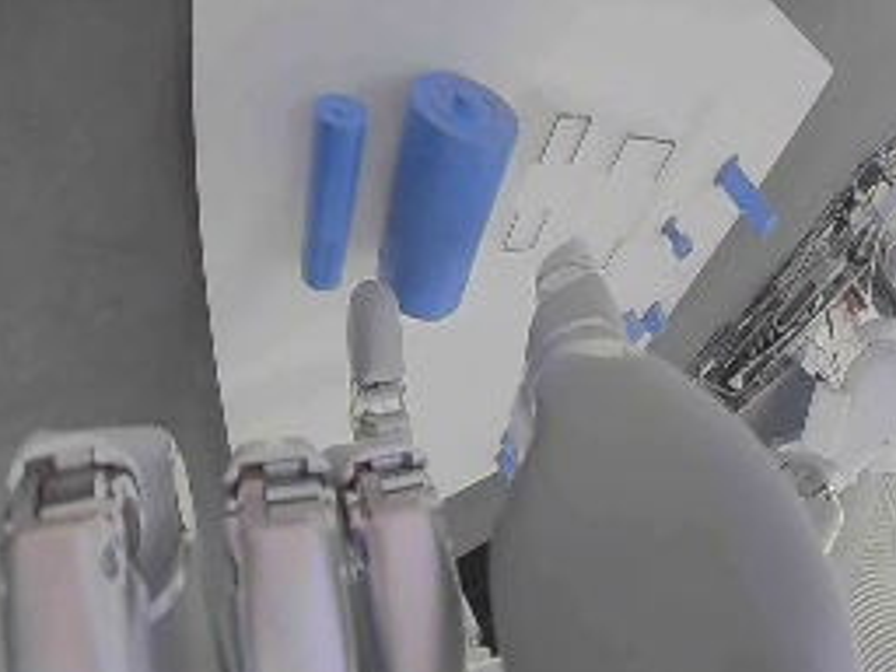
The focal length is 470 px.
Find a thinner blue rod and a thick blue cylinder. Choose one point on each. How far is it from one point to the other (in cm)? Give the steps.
Thinner blue rod: pixel (330, 187), depth ≈ 12.1 cm
Thick blue cylinder: pixel (442, 187), depth ≈ 12.2 cm
Gap in the image plane ≈ 3.1 cm
Depth gap = 12.2 − 12.1 = 0.1 cm
Total distance = √(gap in the image plane² + depth gap²) = √(3.1² + 0.1²) = 3.1 cm
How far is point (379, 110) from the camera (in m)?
0.127
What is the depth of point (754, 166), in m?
0.296
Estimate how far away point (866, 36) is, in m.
0.262
